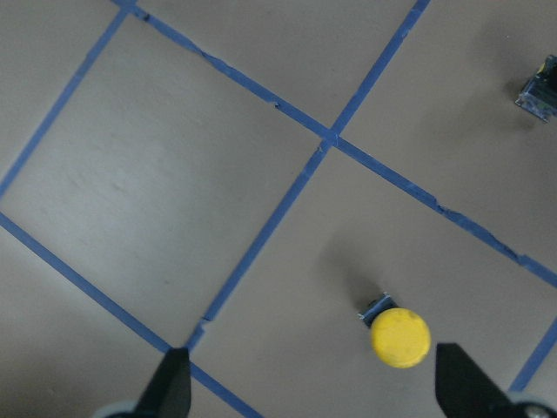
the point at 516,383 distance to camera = 328 mm
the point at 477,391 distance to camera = 115 mm
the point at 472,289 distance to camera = 339 mm
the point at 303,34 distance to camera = 374 mm
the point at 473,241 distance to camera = 341 mm
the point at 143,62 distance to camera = 391 mm
